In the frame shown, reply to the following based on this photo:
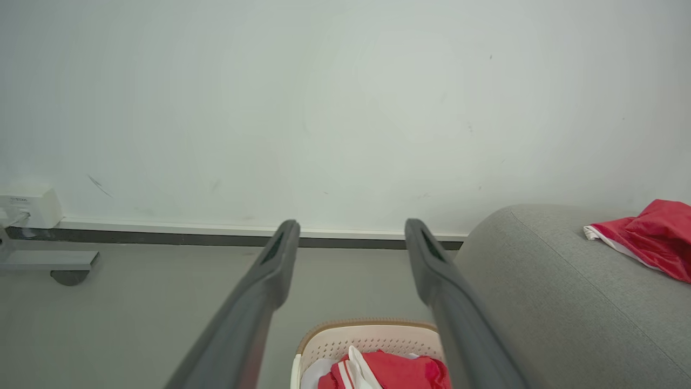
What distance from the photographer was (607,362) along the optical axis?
0.345 m

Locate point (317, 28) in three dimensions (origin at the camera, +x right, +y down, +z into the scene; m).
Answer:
(-0.057, -0.357, 0.520)

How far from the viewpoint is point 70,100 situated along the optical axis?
50.1 centimetres

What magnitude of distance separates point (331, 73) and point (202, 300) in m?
0.599

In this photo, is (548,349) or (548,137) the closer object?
(548,349)

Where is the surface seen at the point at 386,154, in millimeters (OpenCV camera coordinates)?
(109, -139, 703)

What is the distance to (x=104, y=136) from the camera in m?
0.551

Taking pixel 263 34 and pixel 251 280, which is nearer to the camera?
pixel 251 280

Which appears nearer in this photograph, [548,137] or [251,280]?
[251,280]

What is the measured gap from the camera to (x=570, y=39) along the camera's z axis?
617 mm

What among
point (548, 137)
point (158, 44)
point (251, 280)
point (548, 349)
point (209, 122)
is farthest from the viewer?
point (548, 137)

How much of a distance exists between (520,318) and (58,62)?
0.998 meters

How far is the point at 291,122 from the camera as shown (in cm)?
61.3

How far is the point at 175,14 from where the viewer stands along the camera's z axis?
46.5 cm

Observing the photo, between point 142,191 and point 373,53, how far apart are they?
63.9 centimetres

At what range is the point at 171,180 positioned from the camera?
633 millimetres

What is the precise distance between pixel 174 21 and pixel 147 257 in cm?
55.9

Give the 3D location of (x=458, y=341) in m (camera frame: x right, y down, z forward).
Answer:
(0.027, 0.033, 0.063)

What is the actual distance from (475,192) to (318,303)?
58.6 centimetres

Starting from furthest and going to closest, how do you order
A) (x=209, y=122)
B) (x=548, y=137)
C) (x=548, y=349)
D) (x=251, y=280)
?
(x=548, y=137) → (x=209, y=122) → (x=548, y=349) → (x=251, y=280)

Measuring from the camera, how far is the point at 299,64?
1.801ft

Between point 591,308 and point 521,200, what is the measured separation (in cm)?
57.7

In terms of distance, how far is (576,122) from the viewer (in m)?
0.752
